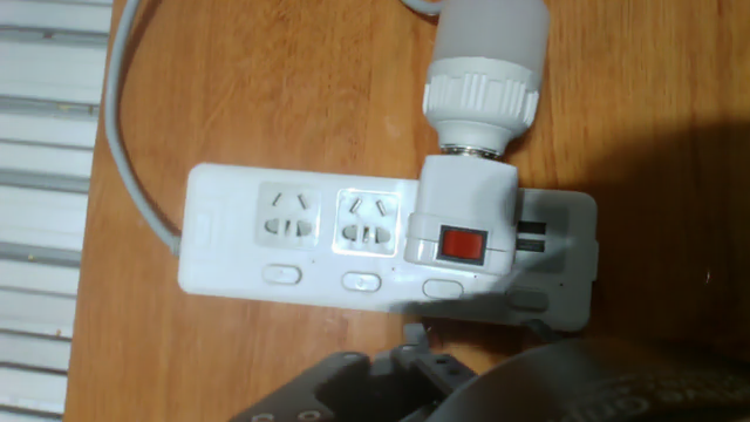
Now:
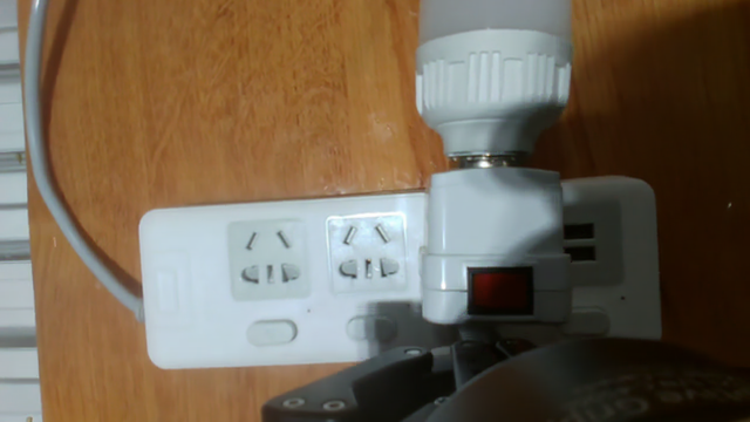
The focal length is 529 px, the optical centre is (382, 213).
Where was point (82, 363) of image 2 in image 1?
[115, 285]
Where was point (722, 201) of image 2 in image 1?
[656, 226]
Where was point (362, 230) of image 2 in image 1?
[366, 203]
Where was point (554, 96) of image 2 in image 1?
[522, 113]
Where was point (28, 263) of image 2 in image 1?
[85, 197]
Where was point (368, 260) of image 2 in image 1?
[366, 228]
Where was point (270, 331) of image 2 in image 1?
[280, 272]
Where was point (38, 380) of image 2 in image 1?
[75, 296]
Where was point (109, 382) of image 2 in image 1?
[135, 304]
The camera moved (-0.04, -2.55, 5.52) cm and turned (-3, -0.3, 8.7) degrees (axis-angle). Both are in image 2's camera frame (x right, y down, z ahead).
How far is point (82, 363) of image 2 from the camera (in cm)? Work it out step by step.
Same point in image 1: (115, 285)
Lens distortion: small
With the camera's turn undone = (115, 285) rotated by (3, 0.3, -8.7) degrees = (132, 296)
Shift in y = 296 - 363 = -67 px
Pixels from centre = 296 - 213 = 83 px
Depth = (focal length · move down - pixels from centre · move ahead) / shift = (529 · (-2.55) - 83 · 5.52) / (-67) = (-1348.95 - 458.16) / (-67) = -1807.11 / (-67) = 27.0 cm
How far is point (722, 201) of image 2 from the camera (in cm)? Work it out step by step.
Same point in image 1: (656, 226)
Lens distortion: small
With the camera's turn undone = (656, 226) rotated by (3, 0.3, -8.7) degrees = (657, 156)
Shift in x = 657 - 722 = -65 px
Pixels from centre = 657 - 382 = 275 px
Depth = (focal length · move right - pixels from centre · move ahead) / shift = (529 · (-0.04) - 275 · 5.52) / (-65) = (-21.16 - 1518) / (-65) = -1539.16 / (-65) = 23.7 cm
